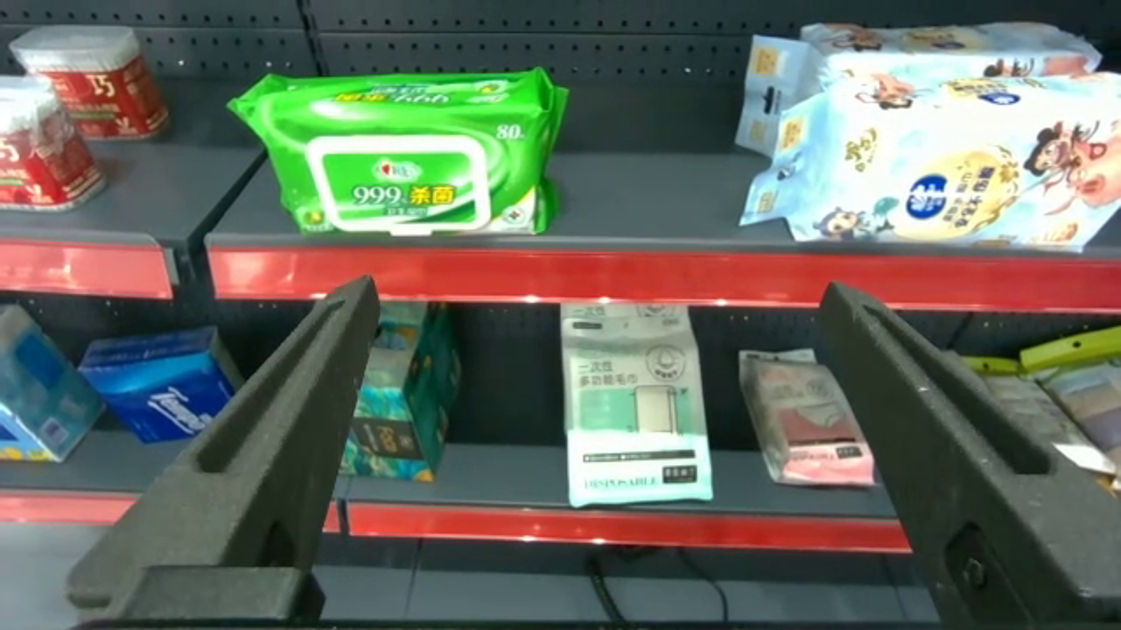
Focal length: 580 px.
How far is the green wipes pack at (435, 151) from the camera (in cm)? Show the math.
Real size ≈ 17.8 cm
Endpoints: (271, 154), (551, 150)
Apparent size = √((551 − 271)² + (154 − 150)²) = 280 px
Distance from the camera = focal length × real size / apparent size = 580 × 17.8 / 280 = 36.9 cm
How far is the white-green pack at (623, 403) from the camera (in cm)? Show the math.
Real size ≈ 16.8 cm
Endpoints: (566, 406), (702, 399)
Apparent size = √((702 − 566)² + (406 − 399)²) = 136 px
Distance from the camera = focal length × real size / apparent size = 580 × 16.8 / 136 = 71.6 cm
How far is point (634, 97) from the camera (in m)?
0.61
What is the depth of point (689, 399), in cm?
70.9
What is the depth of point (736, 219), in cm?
44.4
